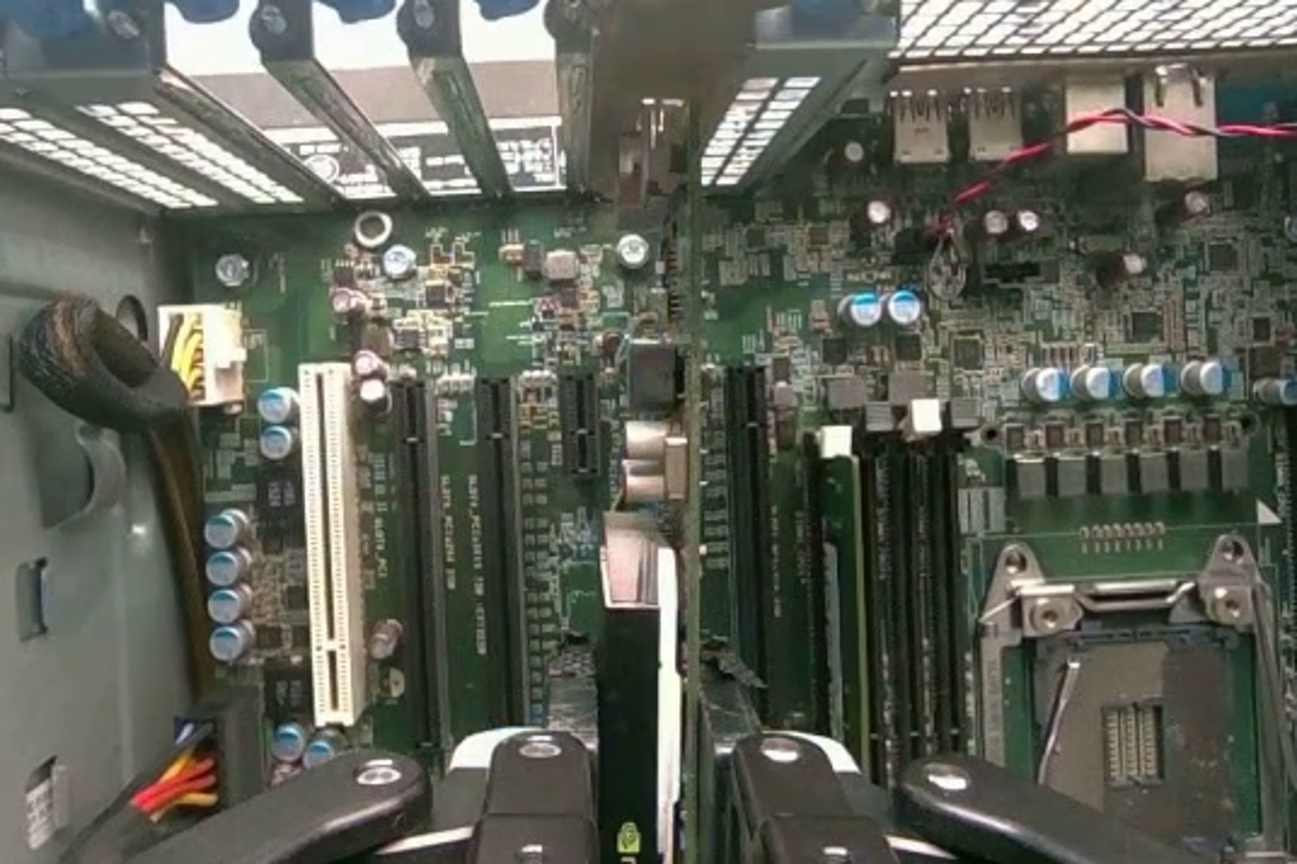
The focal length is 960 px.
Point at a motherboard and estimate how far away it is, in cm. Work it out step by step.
Position in the image: (978, 494)
Endpoints: (245, 395), (1292, 510)
Apparent size = √((1292 - 245)² + (510 - 395)²) = 1053 px
Actual size ≈ 26.7 cm
Depth = focal length × actual size / apparent size = 960 × 26.7 / 1053 = 24.3 cm
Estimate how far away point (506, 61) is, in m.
0.138
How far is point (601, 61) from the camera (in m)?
0.138
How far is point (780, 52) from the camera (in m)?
0.133
